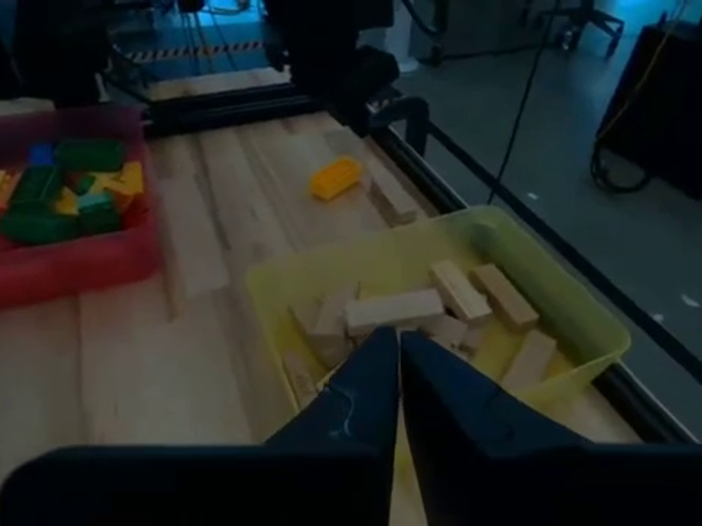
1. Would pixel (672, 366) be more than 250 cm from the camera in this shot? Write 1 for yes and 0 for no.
0
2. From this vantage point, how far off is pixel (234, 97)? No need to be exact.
71 cm
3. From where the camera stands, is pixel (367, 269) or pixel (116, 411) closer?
Pixel (116, 411)
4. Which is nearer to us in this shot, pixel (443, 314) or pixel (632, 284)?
Pixel (443, 314)
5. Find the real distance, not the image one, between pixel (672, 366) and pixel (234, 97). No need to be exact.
151 cm
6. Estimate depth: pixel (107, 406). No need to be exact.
36 cm
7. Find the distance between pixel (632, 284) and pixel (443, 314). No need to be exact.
164 cm
